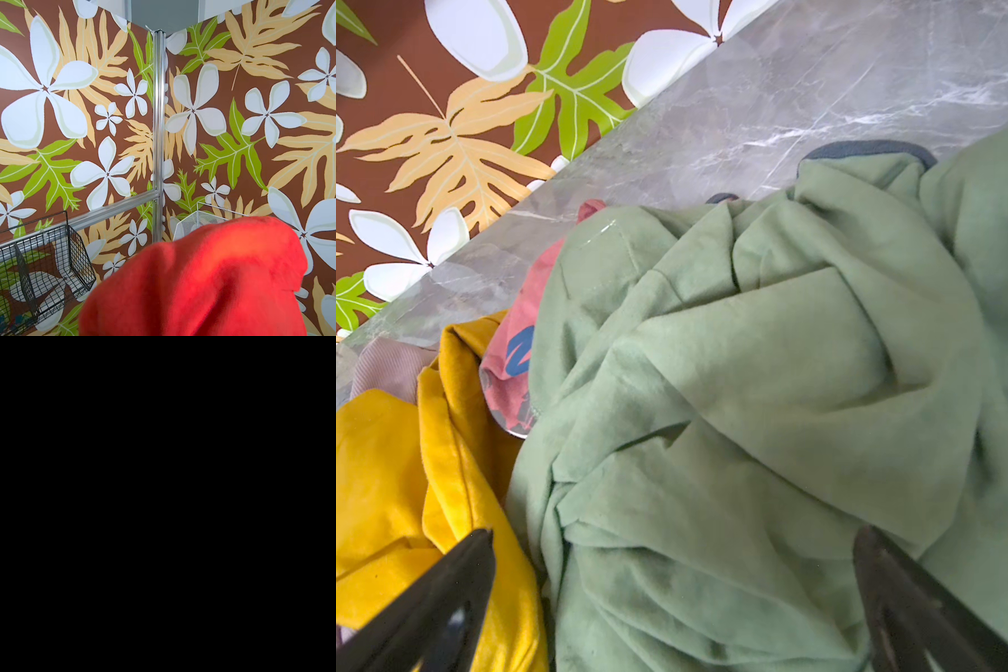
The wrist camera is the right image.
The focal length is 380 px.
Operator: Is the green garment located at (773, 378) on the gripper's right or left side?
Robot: I'm going with right.
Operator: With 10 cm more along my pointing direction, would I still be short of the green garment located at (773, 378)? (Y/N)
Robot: N
